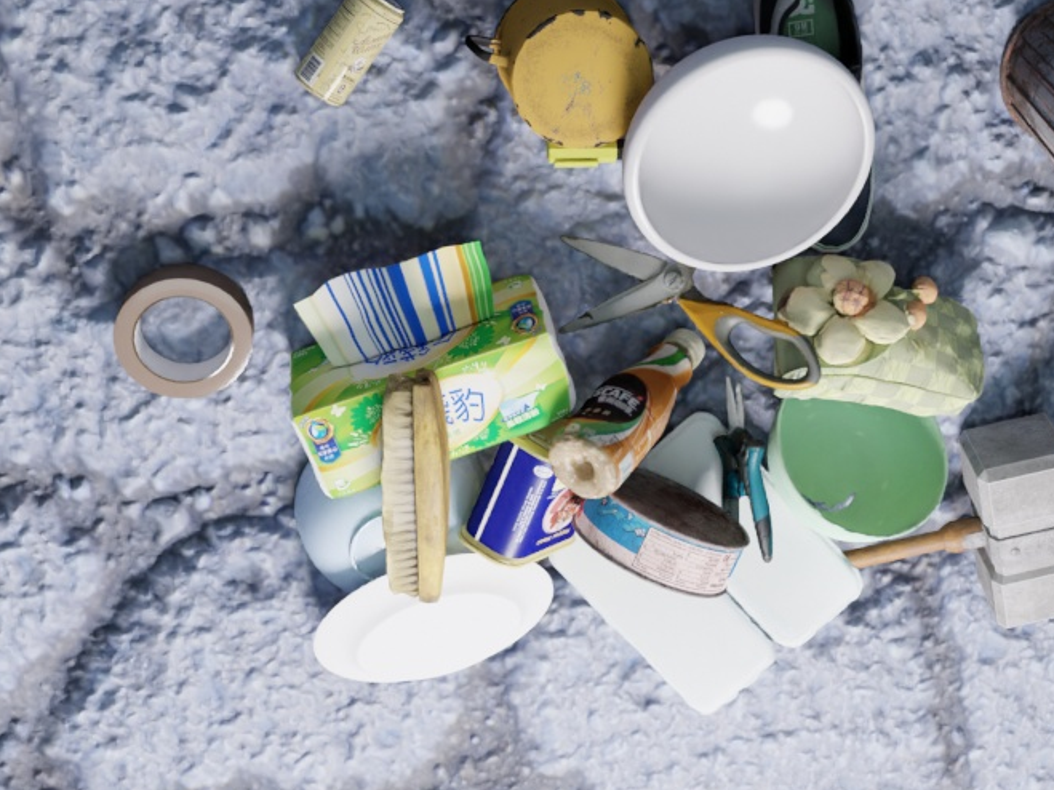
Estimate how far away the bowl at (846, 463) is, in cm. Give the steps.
Endpoints: (767, 465), (948, 465)
True size ≈ 14.5 cm
Size in pixels = 948 - 767 = 181 px
Focal length ≈ 1470 px
Distance = focal length * true size / size in pixels = 1470 * 14.5 / 181 = 117.8 cm
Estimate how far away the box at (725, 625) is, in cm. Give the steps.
Endpoints: (650, 451), (816, 633)
True size ≈ 20.1 cm
Size in pixels = sqrt((816 - 650)^2 + (633 - 451)^2) = 246 px
Distance = focal length * true size / size in pixels = 1470 * 20.1 / 246 = 120.1 cm
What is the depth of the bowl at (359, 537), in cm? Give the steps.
Endpoints: (293, 506), (478, 492)
True size ≈ 14.2 cm
Size in pixels = sqrt((478 - 293)^2 + (506 - 492)^2) = 186 px
Distance = focal length * true size / size in pixels = 1470 * 14.2 / 186 = 112.2 cm
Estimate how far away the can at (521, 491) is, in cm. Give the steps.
Endpoints: (567, 417), (506, 564)
True size ≈ 12.2 cm
Size in pixels = sqrt((567 - 506)^2 + (564 - 417)^2) = 159 px
Distance = focal length * true size / size in pixels = 1470 * 12.2 / 159 = 112.8 cm
